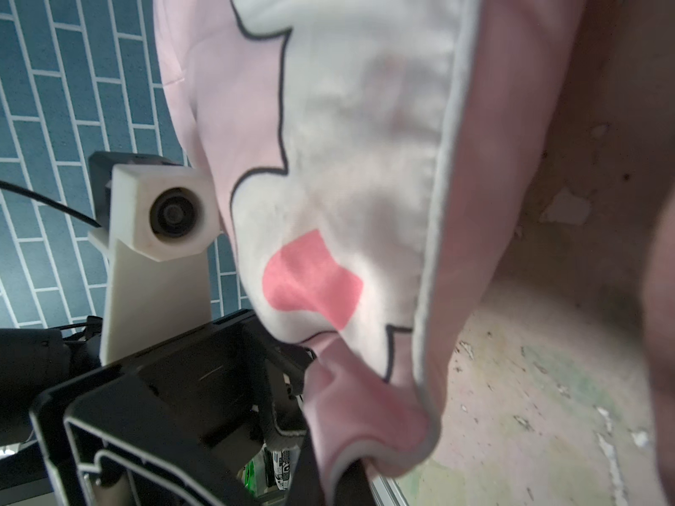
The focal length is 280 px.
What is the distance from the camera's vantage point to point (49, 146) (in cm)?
44.7

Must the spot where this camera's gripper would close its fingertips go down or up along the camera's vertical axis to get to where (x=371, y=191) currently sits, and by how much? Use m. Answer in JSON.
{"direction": "up", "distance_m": 0.064}

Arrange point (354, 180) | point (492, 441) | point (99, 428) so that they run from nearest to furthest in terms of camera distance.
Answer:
point (354, 180) → point (99, 428) → point (492, 441)

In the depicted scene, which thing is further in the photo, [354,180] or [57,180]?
[57,180]

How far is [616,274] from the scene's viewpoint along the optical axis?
0.328 ft

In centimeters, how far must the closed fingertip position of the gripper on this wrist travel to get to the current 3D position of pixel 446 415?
11.8

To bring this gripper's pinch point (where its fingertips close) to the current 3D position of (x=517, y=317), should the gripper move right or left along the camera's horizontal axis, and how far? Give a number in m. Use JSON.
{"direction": "right", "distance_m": 0.086}

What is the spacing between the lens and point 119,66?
1.536ft

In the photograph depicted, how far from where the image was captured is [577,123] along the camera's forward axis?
10.6 cm

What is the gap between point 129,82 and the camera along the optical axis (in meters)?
0.48

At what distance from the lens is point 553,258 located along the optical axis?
116 millimetres

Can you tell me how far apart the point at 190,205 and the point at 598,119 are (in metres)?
0.15

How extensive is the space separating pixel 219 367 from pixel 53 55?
1.983ft

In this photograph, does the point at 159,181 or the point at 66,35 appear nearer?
the point at 159,181

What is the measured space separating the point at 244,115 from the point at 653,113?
0.378ft

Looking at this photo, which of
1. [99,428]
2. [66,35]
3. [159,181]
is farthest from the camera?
[66,35]

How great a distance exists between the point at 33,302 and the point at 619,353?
76.4cm

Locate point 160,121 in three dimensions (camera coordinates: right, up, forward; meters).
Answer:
(-0.329, 0.227, 0.511)

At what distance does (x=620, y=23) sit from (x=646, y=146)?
0.04 metres

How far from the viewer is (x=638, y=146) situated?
3.65 inches

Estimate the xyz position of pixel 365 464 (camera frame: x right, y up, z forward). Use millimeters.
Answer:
(7, -50, 71)

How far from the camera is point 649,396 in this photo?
9.6 cm

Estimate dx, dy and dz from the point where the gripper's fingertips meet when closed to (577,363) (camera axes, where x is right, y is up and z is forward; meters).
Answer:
(0.096, 0.014, 0.019)

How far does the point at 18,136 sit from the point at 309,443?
2.160ft

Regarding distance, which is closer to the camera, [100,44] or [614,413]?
[614,413]

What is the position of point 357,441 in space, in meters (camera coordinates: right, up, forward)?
(0.005, -0.044, 0.070)

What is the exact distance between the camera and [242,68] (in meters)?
0.07
